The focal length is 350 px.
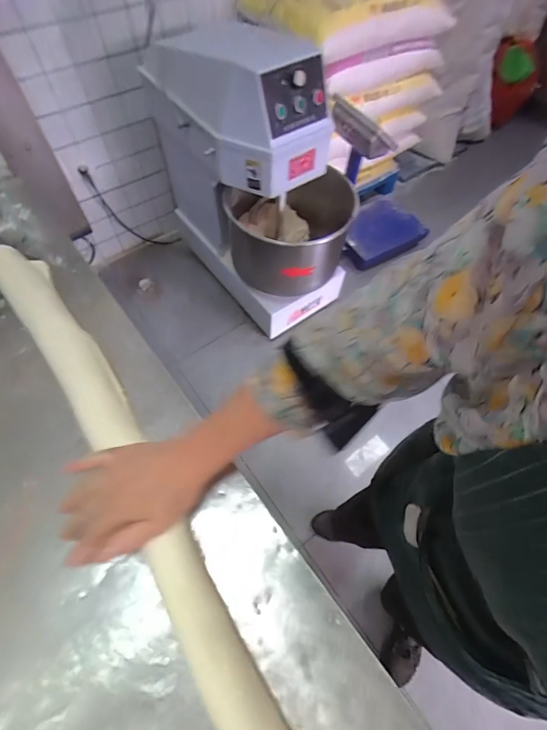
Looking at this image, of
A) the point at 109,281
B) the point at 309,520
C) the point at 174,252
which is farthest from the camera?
the point at 174,252

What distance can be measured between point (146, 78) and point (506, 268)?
4.226ft

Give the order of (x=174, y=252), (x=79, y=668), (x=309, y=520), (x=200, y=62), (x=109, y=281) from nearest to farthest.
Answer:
(x=79, y=668), (x=200, y=62), (x=309, y=520), (x=109, y=281), (x=174, y=252)

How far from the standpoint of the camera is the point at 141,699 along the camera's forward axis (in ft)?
1.083

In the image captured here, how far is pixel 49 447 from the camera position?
1.412 feet

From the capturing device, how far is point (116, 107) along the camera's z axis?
1193mm

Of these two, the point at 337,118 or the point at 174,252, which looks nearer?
the point at 337,118

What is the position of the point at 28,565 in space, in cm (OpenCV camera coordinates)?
(-25.6, 20.9, 36.6)

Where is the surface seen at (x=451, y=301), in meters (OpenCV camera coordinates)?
(0.099, -0.035, 0.194)

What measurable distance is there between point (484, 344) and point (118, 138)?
1.556 meters

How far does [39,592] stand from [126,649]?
10.8 cm

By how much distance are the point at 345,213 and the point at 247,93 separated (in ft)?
2.097

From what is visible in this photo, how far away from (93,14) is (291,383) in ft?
4.709

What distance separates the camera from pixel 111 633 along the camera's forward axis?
1.145 feet

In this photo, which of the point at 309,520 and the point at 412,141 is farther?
the point at 412,141

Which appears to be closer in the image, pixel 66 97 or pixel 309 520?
pixel 309 520

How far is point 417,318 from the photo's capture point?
0.728 feet

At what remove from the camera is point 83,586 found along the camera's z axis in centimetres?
36.1

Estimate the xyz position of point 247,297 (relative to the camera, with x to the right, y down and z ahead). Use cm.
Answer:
(-10.8, -27.7, 143.7)

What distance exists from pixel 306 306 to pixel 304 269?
327 mm

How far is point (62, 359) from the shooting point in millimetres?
440

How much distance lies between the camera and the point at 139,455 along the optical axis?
369mm

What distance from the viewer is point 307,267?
1145 mm
